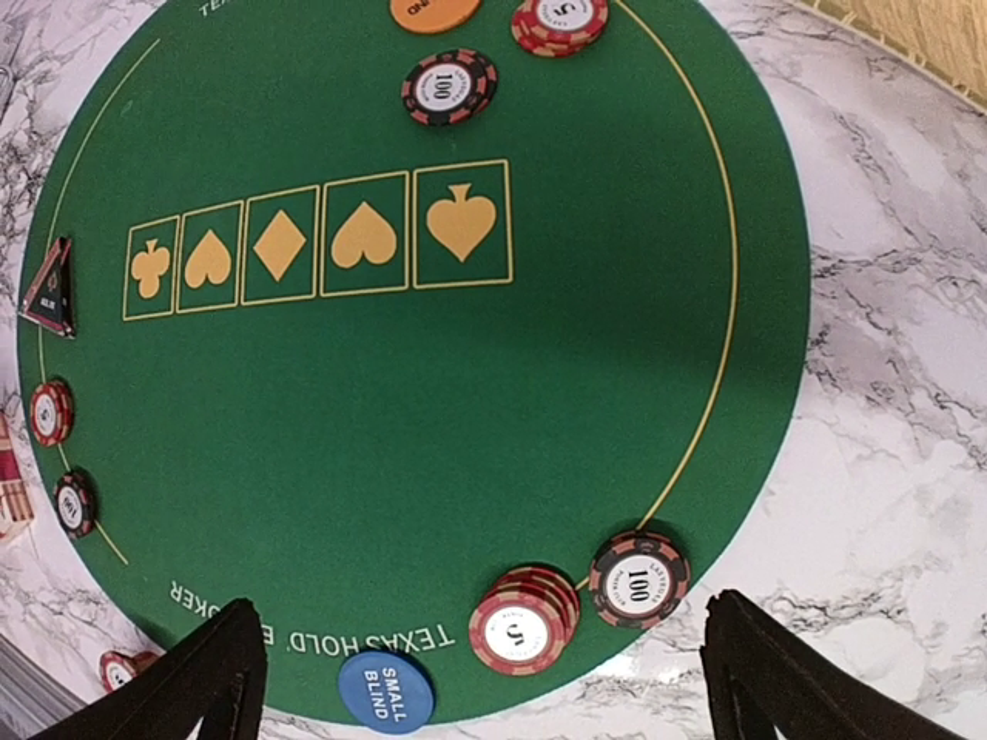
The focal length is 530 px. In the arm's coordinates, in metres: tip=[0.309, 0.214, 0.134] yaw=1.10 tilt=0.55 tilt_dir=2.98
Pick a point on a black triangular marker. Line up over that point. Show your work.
Black triangular marker: at (47, 304)
Spot straight below the gripper: (538, 510)
Error right in the picture ≈ -0.313 m
Error up in the picture ≈ 0.108 m
Picture right, in the arm's axes = (cos(yaw), sin(yaw)) = (cos(1.10), sin(1.10)) = (0.454, 0.891)
Picture up, in the arm's axes = (-sin(yaw), cos(yaw)) = (-0.891, 0.454)
Move = error right × picture right + error up × picture up = -0.313 × (0.454, 0.891) + 0.108 × (-0.891, 0.454) = (-0.238, -0.230) m
New position = tip + move = (0.309, 0.214) + (-0.238, -0.230) = (0.071, -0.016) m
Distance to move = √((-0.238)² + (-0.230)²) = 0.331 m
Already lined up (within 0.02 m)? 0.331 ≥ 0.02, so no
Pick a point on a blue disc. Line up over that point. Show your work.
Blue disc: at (386, 692)
Spot straight below the gripper: (538, 510)
Error right in the picture ≈ -0.070 m
Error up in the picture ≈ -0.094 m
Picture right, in the arm's axes = (cos(yaw), sin(yaw)) = (cos(1.10), sin(1.10)) = (0.454, 0.891)
Picture up, in the arm's axes = (-sin(yaw), cos(yaw)) = (-0.891, 0.454)
Move = error right × picture right + error up × picture up = -0.070 × (0.454, 0.891) + (-0.094) × (-0.891, 0.454) = (0.052, -0.105) m
New position = tip + move = (0.309, 0.214) + (0.052, -0.105) = (0.361, 0.109) m
Distance to move = √(0.052² + (-0.105)²) = 0.117 m
Already lined up (within 0.02 m)? 0.117 ≥ 0.02, so no
